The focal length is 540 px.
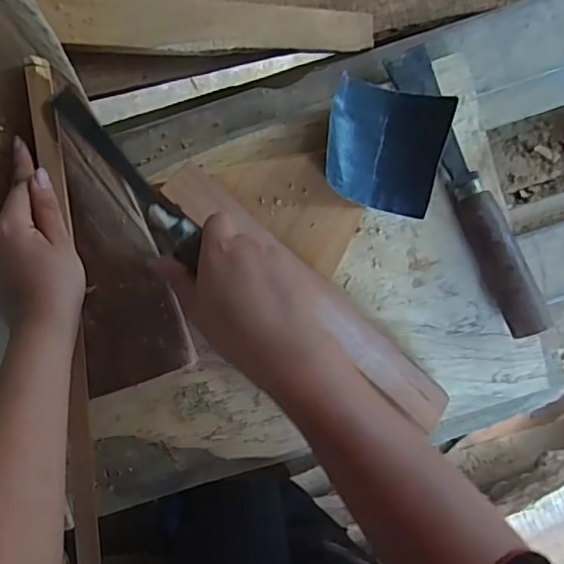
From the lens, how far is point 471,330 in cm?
50.1

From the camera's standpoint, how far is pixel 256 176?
46.5 centimetres

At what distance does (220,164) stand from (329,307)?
0.517 ft

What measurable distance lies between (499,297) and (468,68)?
0.201 meters

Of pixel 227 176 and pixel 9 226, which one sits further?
pixel 227 176

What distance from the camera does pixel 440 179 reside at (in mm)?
500

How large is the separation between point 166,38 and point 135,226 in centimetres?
18.8

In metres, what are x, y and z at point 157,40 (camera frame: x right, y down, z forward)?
(-0.112, -0.208, 0.475)

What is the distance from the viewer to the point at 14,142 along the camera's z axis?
1.226ft

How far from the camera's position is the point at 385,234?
0.496 metres

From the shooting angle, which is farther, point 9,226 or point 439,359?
point 439,359

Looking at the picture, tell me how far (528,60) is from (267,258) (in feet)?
1.163

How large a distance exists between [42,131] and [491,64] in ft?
1.307

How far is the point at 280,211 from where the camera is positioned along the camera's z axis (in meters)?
0.465

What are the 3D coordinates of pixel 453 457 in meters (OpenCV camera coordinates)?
(0.340, 0.366, 1.172)

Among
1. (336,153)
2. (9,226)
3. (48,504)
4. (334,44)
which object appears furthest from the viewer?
(334,44)

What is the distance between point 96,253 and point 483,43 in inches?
15.54

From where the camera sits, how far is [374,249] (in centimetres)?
49.3

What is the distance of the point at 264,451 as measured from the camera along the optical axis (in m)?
0.466

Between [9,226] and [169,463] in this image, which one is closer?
[9,226]

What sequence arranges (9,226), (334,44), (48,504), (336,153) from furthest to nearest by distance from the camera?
1. (334,44)
2. (336,153)
3. (9,226)
4. (48,504)

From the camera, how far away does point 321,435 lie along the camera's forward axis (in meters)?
0.311

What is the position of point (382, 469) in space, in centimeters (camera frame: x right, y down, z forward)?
(5.3, 10.5, 31.0)
